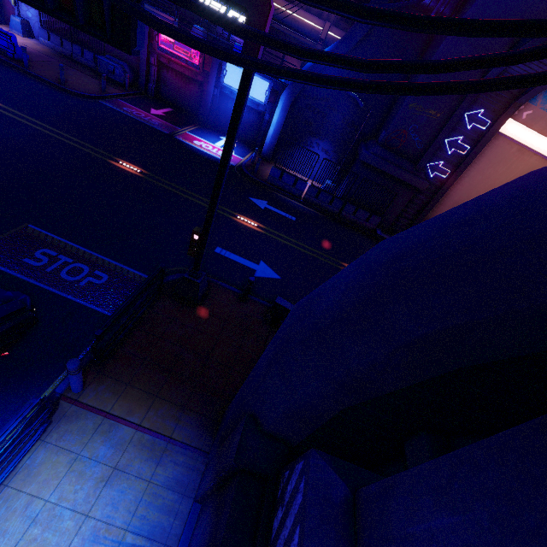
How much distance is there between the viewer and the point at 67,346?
656cm

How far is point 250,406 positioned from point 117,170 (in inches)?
510

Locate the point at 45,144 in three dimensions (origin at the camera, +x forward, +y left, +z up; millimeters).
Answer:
(12117, 10091, 5737)

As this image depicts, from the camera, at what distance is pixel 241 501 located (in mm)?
3414

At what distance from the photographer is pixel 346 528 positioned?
7.63ft

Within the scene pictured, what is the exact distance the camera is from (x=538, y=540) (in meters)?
1.21

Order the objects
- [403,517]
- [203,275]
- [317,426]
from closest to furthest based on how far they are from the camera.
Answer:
1. [403,517]
2. [317,426]
3. [203,275]

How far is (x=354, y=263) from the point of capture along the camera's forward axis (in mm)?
3334

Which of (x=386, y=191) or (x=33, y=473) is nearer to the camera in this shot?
(x=33, y=473)

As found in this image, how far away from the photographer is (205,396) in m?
6.73

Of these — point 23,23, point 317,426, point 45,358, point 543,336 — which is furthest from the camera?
point 23,23

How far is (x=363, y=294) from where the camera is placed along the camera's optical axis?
9.04ft

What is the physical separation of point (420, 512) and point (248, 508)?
2447mm

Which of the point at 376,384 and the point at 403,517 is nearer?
the point at 403,517

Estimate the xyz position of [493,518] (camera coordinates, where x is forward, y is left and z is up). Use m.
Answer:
(1.40, -1.13, -1.25)

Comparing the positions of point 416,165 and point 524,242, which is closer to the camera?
point 524,242

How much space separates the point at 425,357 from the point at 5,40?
1038 inches

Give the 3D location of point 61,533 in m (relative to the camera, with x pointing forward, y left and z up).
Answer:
(4.39, 3.41, -4.17)

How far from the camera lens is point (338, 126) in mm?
18781

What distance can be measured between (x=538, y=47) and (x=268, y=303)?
27.6ft

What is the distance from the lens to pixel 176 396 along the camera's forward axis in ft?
21.3

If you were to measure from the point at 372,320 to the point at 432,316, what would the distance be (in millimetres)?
507

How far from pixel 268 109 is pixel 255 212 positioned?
1110 cm
